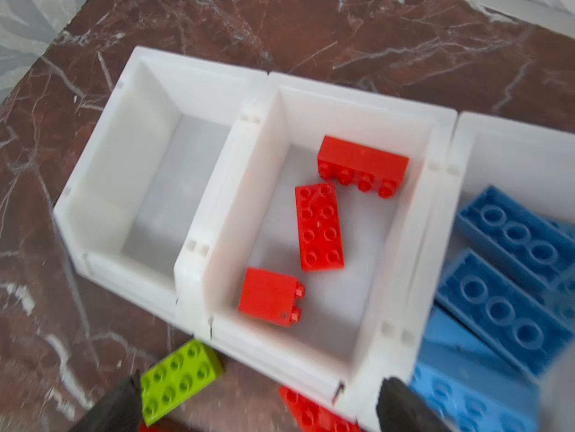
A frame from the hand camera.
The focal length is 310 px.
Operator: Answer right or left: where is the lime green brick at (179, 376) relative to the small red lego at (351, 162) in the photo?
Robot: Left
Operator: Down or up: in the picture, where is the studs-up brick at (317, 196) compared with the lime green brick at (179, 376)?
Robot: Up
Operator: If the studs-up brick at (317, 196) stays put, which way does the lime green brick at (179, 376) go to reach it, right or left?
Robot: Right
Operator: To get to the lime green brick at (179, 376), what vertical direction in the photo does the small red lego at (351, 162) need to move in?
Robot: Down
Operator: Is the gripper opening of 6 cm wide enough to fit around the studs-up brick at (317, 196)? Write 1 for yes and 0 for no.
Robot: 1
